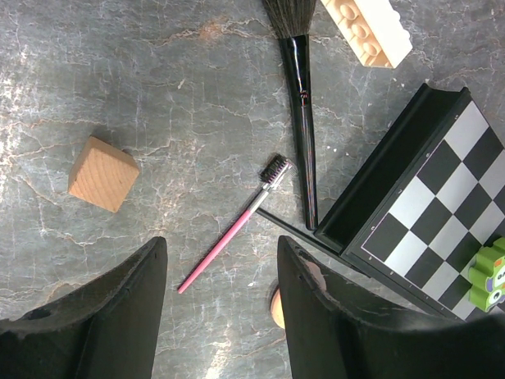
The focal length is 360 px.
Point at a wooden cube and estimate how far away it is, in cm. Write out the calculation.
Position in the image: (105, 171)
Opposite edges: (89, 202), (116, 149)
Size in the image = sqrt((116 - 89)**2 + (202 - 149)**2) = 59 px
Actual size ~ 3.3 cm
Depth = focal length * actual size / size in the image = 360 * 3.3 / 59 = 20.1 cm
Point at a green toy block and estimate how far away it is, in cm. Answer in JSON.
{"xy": [501, 258], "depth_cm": 33.7}
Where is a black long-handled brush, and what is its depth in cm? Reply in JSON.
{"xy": [290, 33], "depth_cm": 22.6}
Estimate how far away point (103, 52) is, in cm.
20.2
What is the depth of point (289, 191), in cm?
28.5
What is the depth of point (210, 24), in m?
0.217
